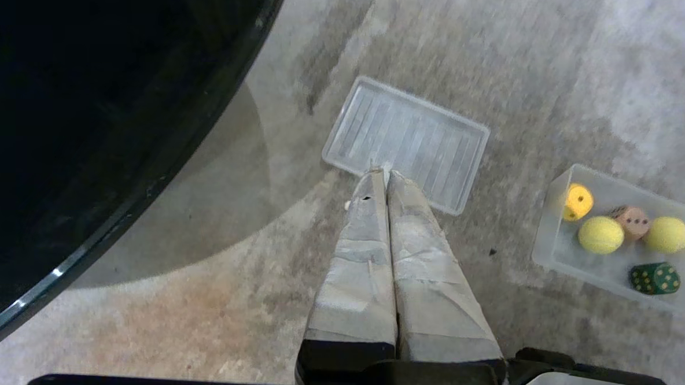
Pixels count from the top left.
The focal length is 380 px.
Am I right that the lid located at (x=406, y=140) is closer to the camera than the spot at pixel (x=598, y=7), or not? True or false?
true
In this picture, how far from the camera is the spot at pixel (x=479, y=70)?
0.744 metres
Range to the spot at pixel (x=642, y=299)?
0.633 metres
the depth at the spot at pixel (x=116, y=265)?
0.611 metres
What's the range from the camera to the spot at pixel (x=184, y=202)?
0.643 metres
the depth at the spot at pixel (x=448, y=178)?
0.682 metres
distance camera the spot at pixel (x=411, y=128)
0.702 metres
